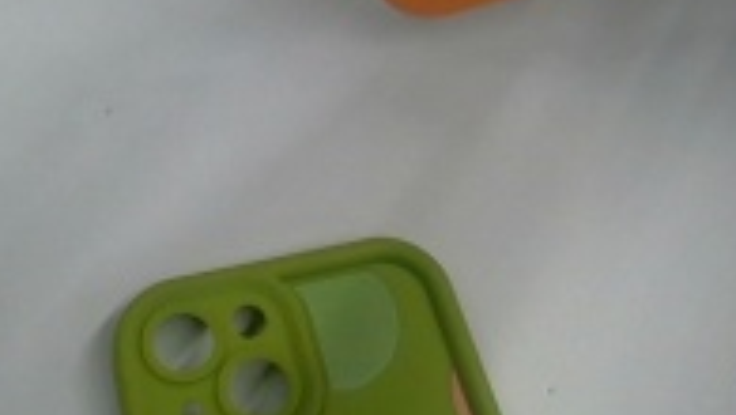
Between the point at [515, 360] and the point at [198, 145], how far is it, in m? 0.092 metres
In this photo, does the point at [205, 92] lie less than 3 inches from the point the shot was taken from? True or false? False
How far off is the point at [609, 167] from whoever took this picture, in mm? 226 millimetres
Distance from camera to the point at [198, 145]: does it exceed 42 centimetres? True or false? False
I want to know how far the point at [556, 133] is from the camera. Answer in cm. 22.7 centimetres
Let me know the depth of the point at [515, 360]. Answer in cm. 19.5 centimetres
